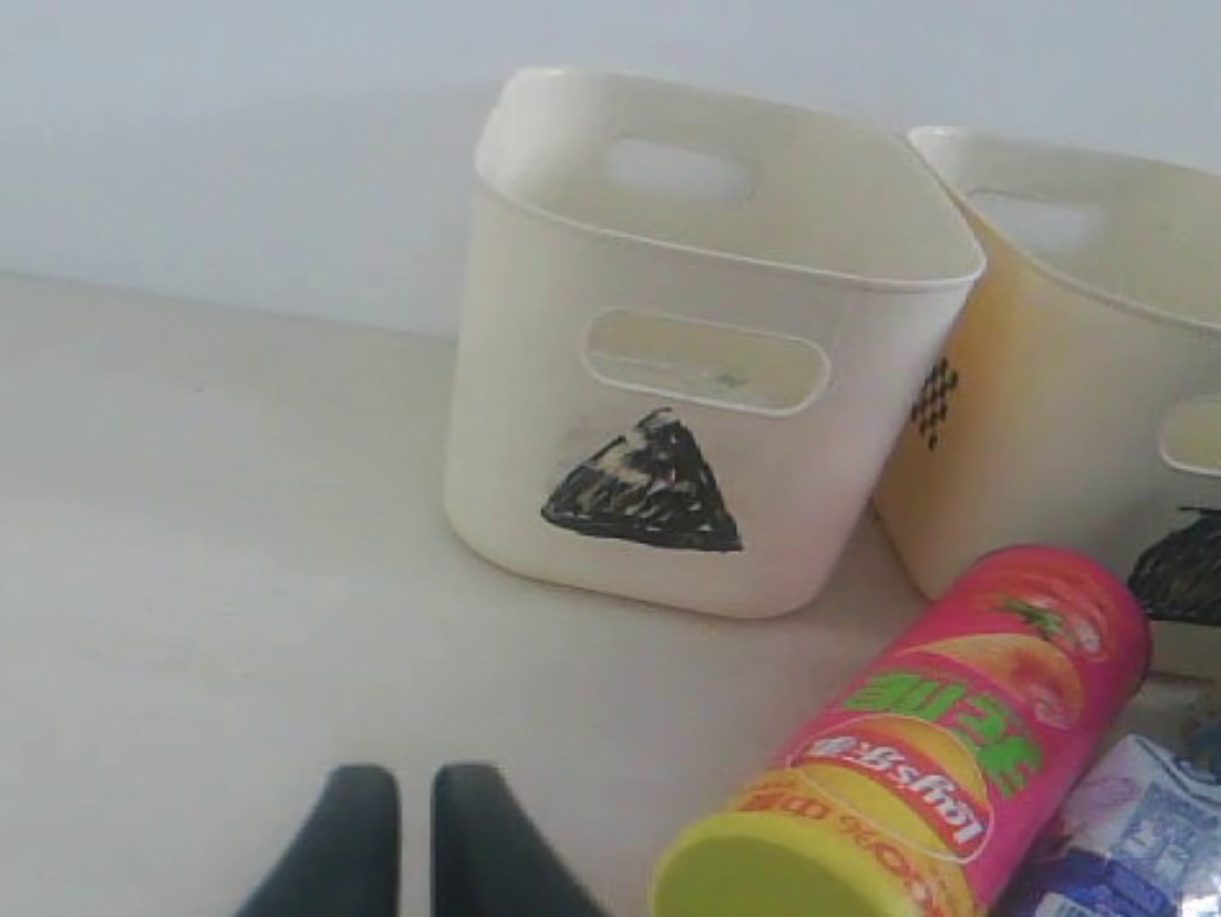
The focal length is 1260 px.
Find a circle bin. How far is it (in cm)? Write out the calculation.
Position in the image: (719, 284)
Edge pixels: (463, 302), (913, 392)
Size in pixels = √((913 - 463)² + (392 - 302)²) = 459 px
True size ≈ 15.6 cm
Distance from the camera = focal length × true size / size in pixels = 1260 × 15.6 / 459 = 42.8 cm
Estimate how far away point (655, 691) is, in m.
0.44
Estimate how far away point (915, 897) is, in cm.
28.6
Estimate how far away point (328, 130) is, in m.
0.62
